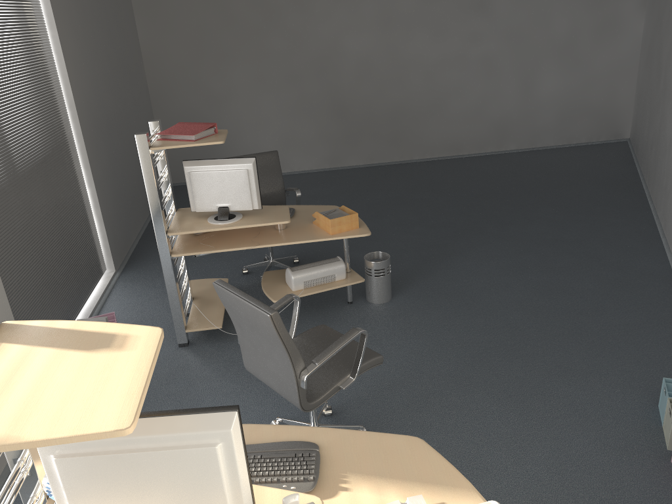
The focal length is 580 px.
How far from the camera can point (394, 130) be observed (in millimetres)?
8463

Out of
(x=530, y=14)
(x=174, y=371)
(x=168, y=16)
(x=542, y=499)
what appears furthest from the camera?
(x=530, y=14)

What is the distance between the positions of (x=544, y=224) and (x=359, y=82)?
351 cm

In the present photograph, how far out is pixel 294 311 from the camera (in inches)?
128

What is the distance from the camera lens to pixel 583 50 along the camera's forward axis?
832cm

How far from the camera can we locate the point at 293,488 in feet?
6.35

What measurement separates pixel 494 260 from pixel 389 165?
3659 millimetres

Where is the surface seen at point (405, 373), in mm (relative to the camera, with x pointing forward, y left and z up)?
(3772, -449, -785)

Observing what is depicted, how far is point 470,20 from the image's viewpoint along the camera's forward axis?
8.00 m

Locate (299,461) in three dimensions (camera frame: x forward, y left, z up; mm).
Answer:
(2044, 128, -736)

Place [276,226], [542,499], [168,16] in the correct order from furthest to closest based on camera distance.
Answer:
[168,16]
[276,226]
[542,499]

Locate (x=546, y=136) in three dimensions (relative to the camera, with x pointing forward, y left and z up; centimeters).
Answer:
(876, -318, 173)

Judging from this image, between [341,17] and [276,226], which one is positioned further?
[341,17]

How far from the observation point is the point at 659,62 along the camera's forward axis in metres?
6.56

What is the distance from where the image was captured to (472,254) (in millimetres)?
5409

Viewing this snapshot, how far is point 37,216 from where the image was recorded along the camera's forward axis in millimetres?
4117

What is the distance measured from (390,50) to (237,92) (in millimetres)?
2189

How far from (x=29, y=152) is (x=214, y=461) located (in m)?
3.45

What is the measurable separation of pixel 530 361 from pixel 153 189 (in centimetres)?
270

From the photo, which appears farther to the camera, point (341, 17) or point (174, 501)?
point (341, 17)

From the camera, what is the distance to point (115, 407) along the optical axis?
1227 mm

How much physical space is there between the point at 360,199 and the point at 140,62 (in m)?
3.39

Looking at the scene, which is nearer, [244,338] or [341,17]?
[244,338]
